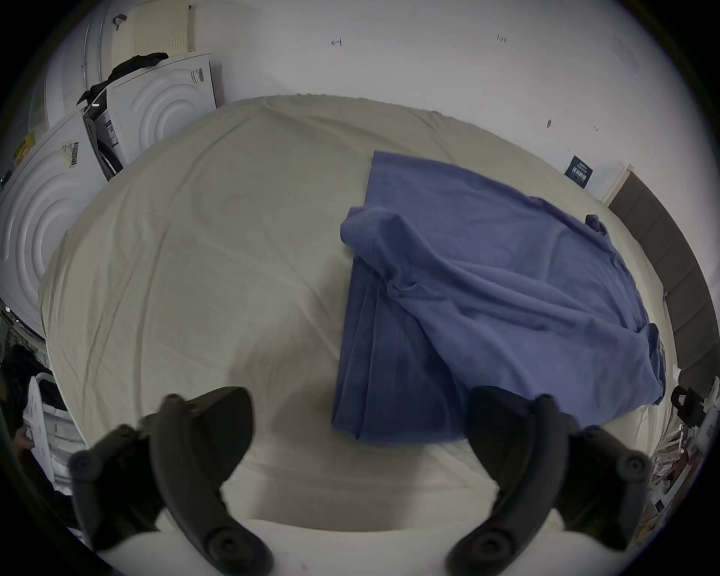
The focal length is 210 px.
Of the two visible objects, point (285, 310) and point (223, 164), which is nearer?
point (285, 310)

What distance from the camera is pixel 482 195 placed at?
0.769ft

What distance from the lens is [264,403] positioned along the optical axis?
0.105 m

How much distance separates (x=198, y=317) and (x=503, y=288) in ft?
0.762

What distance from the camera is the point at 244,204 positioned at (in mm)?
188

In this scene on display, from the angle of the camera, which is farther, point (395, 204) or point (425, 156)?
point (425, 156)

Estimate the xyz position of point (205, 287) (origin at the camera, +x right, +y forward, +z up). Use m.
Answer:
(-0.120, 0.138, 0.001)

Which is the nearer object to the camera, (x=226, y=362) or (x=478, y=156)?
(x=226, y=362)

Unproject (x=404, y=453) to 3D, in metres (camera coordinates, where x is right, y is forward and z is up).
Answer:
(0.026, 0.099, -0.096)

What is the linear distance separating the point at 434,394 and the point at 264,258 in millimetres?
153

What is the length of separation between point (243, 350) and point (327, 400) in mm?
61

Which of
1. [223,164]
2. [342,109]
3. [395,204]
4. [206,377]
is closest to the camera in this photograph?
[206,377]

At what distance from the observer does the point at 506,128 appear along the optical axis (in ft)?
2.050

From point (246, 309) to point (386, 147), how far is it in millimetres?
297

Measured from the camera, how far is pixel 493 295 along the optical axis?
0.142 metres

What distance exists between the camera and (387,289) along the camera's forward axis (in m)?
0.142

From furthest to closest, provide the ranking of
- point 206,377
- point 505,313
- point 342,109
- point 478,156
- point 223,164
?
point 342,109, point 478,156, point 223,164, point 505,313, point 206,377

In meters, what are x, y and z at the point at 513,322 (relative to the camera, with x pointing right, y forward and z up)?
(0.125, 0.144, -0.028)

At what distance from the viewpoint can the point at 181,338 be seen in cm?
11.5

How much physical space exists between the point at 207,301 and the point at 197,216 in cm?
11.5

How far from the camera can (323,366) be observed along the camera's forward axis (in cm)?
12.0

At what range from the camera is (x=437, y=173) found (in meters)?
0.249

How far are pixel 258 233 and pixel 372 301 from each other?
115mm
